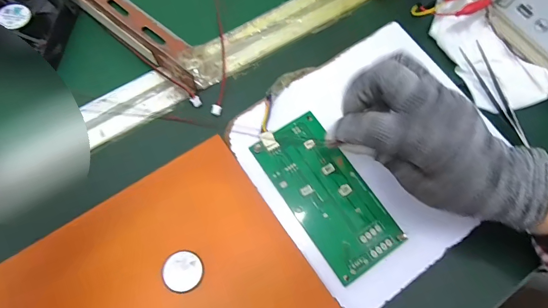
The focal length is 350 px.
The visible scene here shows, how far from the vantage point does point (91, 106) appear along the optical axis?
324 millimetres

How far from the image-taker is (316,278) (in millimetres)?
270

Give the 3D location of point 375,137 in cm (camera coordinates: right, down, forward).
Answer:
(6.4, -1.0, 22.3)

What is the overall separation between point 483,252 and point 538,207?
12.8cm

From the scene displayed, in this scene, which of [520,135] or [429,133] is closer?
[429,133]

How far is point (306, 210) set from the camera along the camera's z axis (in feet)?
0.946

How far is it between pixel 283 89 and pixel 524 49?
249mm

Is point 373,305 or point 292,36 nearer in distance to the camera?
point 373,305

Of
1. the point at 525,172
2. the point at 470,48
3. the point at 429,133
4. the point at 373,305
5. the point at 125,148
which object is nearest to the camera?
the point at 429,133

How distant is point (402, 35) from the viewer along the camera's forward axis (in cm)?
34.8

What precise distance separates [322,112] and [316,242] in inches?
4.52

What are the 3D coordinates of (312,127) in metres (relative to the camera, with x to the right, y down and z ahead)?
(0.034, -0.023, 0.310)

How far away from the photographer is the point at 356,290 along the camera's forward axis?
0.270 m

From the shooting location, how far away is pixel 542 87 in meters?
0.339

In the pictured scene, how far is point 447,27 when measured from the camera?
1.181 ft

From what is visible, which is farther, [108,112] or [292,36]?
[292,36]

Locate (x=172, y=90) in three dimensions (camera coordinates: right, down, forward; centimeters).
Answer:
(-9.6, -6.0, 33.6)

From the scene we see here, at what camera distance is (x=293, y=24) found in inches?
14.68

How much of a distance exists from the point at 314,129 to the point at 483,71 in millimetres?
182

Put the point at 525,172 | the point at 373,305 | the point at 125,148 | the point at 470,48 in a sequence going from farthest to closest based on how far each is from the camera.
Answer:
the point at 470,48
the point at 125,148
the point at 373,305
the point at 525,172

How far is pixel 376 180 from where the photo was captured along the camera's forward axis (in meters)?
0.298

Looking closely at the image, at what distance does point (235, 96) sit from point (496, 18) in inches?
10.90

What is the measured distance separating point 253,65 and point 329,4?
113 mm
